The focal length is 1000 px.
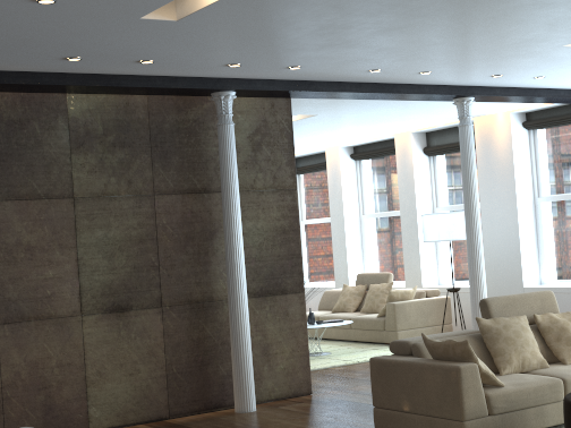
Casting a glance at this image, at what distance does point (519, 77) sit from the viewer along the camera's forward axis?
10.2m

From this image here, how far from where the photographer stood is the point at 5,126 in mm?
8279

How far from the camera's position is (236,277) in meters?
9.03

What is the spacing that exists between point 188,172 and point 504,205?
580cm

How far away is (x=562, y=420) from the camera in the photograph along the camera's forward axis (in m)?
7.25

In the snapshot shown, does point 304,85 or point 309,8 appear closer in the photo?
point 309,8

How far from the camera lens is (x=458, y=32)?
7.63 metres

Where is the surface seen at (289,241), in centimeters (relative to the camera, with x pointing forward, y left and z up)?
(972, -4, -27)

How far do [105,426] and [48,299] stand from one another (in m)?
1.21

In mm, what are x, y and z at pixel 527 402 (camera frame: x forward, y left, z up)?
(7053, -1700, -1326)

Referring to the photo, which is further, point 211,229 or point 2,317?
point 211,229

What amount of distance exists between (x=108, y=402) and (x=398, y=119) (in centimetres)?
618

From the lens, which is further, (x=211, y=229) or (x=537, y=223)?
(x=537, y=223)

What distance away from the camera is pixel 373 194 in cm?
1651

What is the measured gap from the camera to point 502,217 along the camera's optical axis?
44.5 feet

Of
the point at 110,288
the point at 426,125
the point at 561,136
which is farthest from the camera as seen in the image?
the point at 426,125

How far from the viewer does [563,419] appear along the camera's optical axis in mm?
7253

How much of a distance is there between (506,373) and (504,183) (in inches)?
250

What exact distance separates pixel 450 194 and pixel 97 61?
27.0ft

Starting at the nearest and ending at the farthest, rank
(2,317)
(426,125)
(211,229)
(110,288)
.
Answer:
(2,317), (110,288), (211,229), (426,125)

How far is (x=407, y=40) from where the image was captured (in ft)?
25.6

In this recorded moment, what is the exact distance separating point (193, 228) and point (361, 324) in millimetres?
5255

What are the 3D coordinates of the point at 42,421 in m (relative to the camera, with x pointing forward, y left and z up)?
(8.30, 2.01, -1.72)
